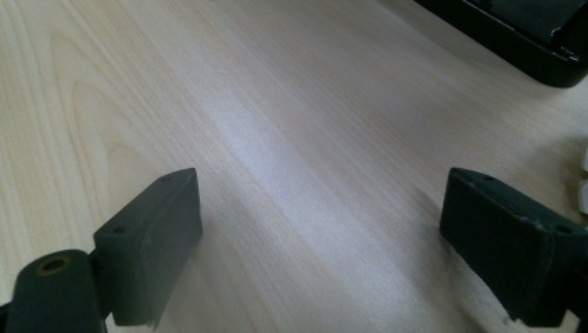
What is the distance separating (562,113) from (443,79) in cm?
4.8

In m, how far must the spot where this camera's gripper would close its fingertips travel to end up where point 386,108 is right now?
0.045

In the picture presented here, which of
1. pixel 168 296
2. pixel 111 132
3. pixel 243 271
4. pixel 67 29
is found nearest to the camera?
pixel 168 296

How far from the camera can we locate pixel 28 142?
0.120 meters

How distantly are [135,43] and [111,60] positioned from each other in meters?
0.014

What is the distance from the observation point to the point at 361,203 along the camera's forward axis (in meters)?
0.106

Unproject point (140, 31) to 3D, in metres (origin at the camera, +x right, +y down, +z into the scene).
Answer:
(-0.078, -0.069, 0.153)

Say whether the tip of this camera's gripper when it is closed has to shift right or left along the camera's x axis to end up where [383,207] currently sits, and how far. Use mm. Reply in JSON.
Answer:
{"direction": "right", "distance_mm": 22}

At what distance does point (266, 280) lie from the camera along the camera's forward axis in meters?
0.094

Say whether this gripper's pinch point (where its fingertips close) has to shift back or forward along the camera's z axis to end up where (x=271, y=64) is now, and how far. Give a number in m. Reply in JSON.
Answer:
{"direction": "forward", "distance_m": 0.027}

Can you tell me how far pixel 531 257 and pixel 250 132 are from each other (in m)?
0.095

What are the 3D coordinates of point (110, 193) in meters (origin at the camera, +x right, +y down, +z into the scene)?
(-0.067, 0.010, 0.109)

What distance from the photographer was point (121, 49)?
146mm

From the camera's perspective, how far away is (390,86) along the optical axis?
132mm

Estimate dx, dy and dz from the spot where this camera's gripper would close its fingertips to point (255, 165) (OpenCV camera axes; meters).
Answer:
(-0.023, -0.007, 0.001)

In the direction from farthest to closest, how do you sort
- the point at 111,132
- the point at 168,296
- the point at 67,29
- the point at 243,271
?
the point at 67,29 → the point at 111,132 → the point at 243,271 → the point at 168,296

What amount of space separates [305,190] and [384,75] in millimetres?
67

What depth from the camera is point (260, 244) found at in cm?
9.9

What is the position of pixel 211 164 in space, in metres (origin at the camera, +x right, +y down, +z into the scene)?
(-0.031, -0.001, 0.114)

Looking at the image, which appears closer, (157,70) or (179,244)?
(179,244)

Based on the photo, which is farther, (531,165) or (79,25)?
(79,25)

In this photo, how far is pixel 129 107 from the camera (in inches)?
5.05

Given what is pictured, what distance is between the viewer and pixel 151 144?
0.119 metres

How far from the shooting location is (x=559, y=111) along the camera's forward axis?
0.404 ft

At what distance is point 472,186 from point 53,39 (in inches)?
7.66

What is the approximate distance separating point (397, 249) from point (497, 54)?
108 millimetres

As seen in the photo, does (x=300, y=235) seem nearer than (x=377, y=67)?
Yes
